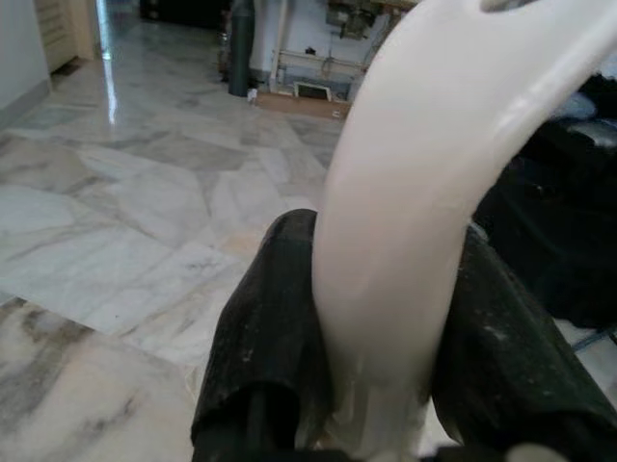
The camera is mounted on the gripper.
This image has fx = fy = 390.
Taking depth into account, what's the distance between the surface at (x=535, y=41) and the surface at (x=145, y=245) in inches? Answer: 47.7
From the surface at (x=132, y=312), how far is the surface at (x=74, y=301) in inches? Answer: 5.5
From the camera's point of view, is the surface at (x=536, y=38) or the surface at (x=57, y=273) farther away? Answer: surface at (x=57, y=273)
Could you estimate how much farther the surface at (x=145, y=245) is from the camera than the surface at (x=132, y=312) in inches? Answer: 7.7
For this image, determine the depth of the surface at (x=535, y=41). (in inches) Answer: 2.5
From this vantage point, how far off is the surface at (x=128, y=227) in inches? Answer: 47.6
distance camera the surface at (x=74, y=301)
(in inches) Answer: 37.3
